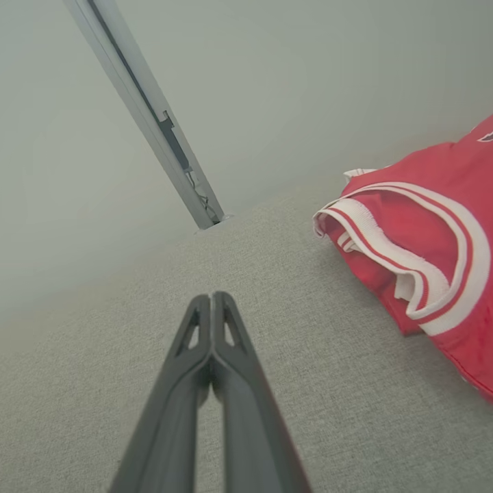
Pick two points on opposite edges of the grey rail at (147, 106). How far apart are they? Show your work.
True size: about 7.8 cm
Endpoints: (131, 116), (164, 97)
Apparent size = sqrt((164 - 131)^2 + (116 - 97)^2) = 38 px
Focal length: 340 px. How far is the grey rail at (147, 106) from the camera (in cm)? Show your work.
Distance from the camera = focal length * true size / apparent size = 340 * 7.8 / 38 = 69.8 cm
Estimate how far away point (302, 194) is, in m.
0.43
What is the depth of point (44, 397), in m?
0.35
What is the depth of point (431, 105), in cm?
68.7
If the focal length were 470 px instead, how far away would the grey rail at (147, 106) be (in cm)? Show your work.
Distance from the camera = focal length * true size / apparent size = 470 * 7.8 / 38 = 96.5 cm
